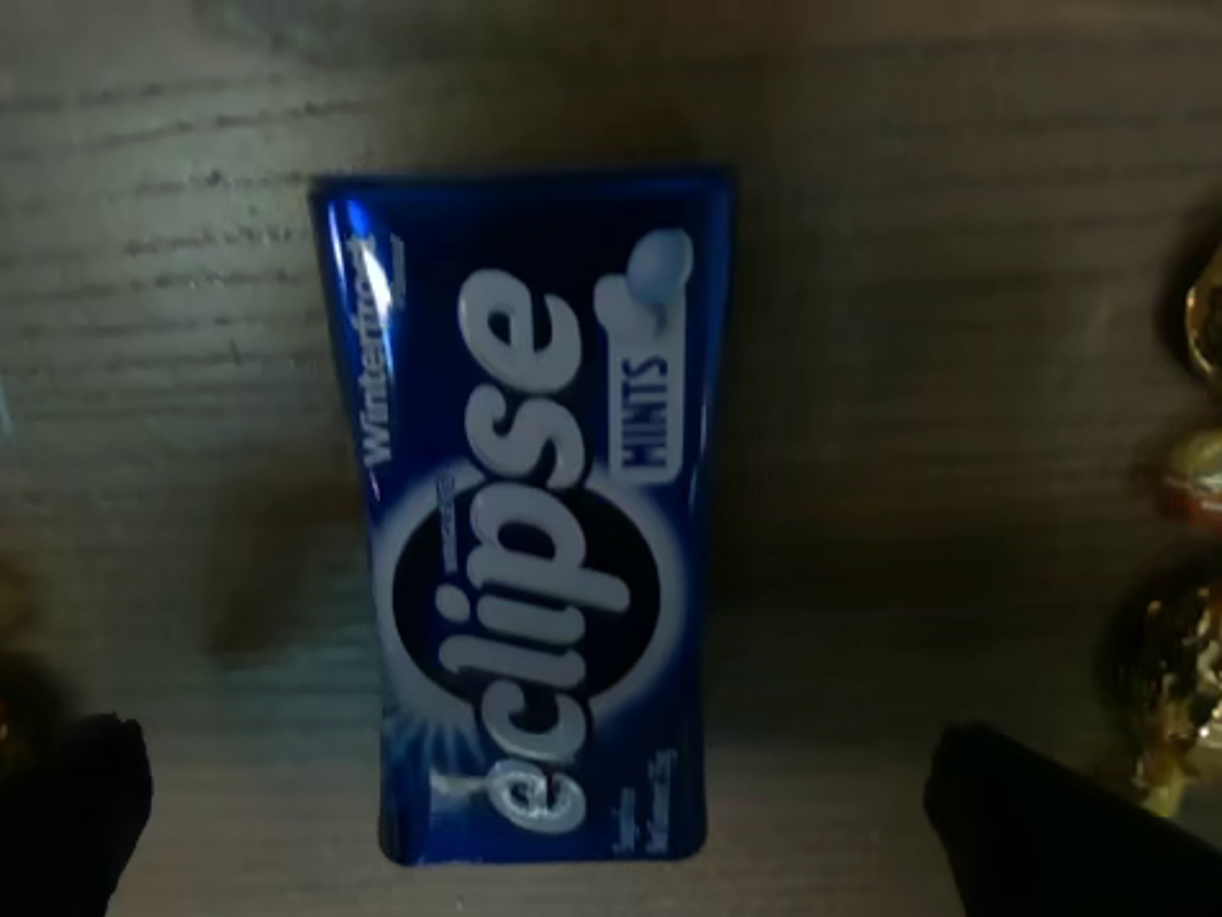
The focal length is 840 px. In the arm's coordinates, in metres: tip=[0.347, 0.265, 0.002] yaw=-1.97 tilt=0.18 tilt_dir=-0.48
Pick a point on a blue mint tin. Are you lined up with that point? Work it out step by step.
Blue mint tin: pixel (532, 512)
Spot straight below the gripper: (550, 723)
Offset right in the picture ~ -0.002 m
Offset up in the picture ~ 0.032 m
Picture right, in the arm's axes = (cos(yaw), sin(yaw)) = (cos(-1.97), sin(-1.97)) = (-0.389, -0.921)
Picture up, in the arm's axes = (-sin(yaw), cos(yaw)) = (0.921, -0.389)
Move = offset right * picture right + offset up * picture up = -0.002 * (-0.389, -0.921) + 0.032 * (0.921, -0.389) = (0.030, -0.011) m
Target = tip + move = (0.347, 0.265) + (0.030, -0.011) = (0.377, 0.254) m
Length of the move = sqrt(0.030**2 + (-0.011)**2) = 0.032 m
Lined up (within 0.02 m)? 0.032 >= 0.02, so no
